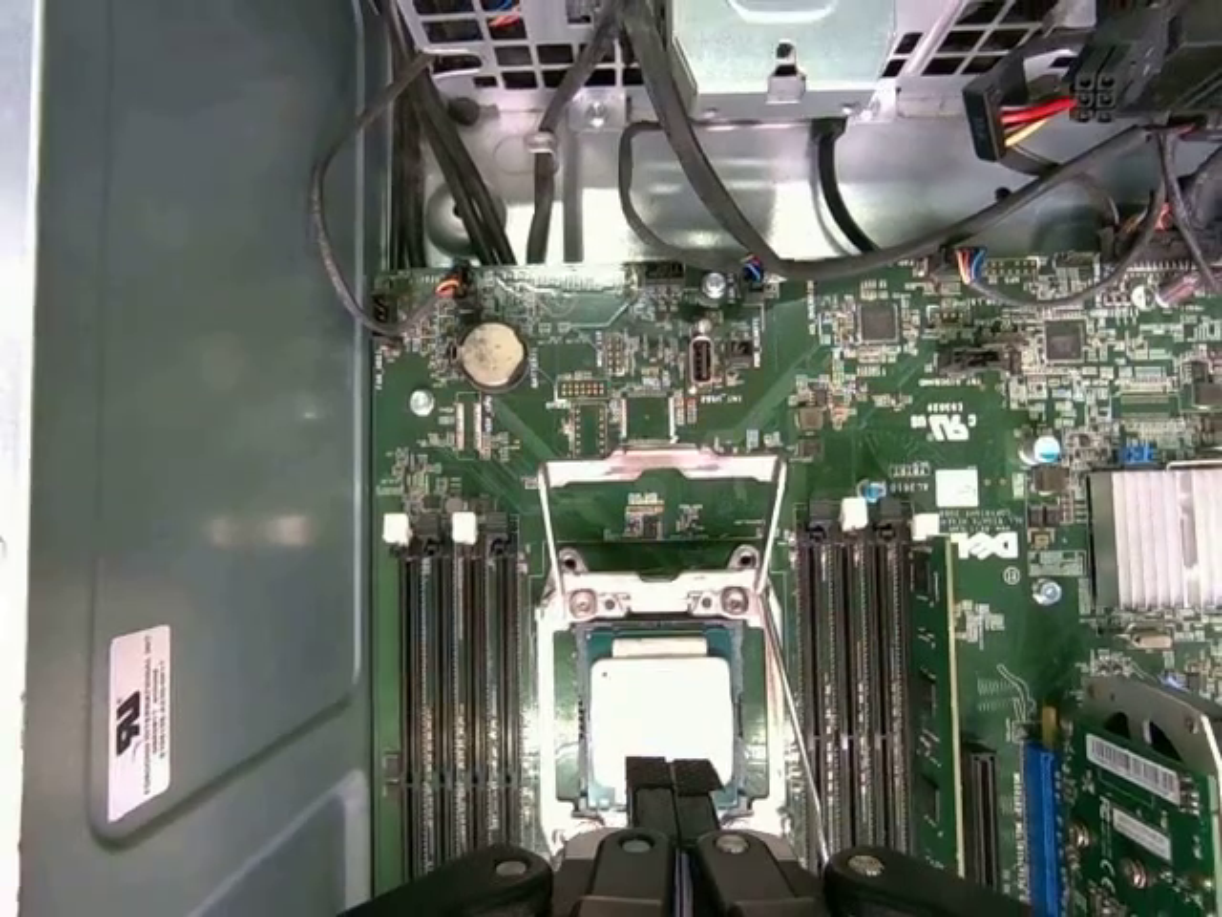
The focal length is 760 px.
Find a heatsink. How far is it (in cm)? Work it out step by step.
Pixel: (1156, 537)
Edges: (1156, 470), (1156, 608)
Span in the image = 608 - 470 = 138 px
True span: about 4.1 cm
Depth = focal length * true span / span in the image = 760 * 4.1 / 138 = 22.6 cm
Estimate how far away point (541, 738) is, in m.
0.234
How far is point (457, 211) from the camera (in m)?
0.257
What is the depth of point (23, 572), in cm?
10.6
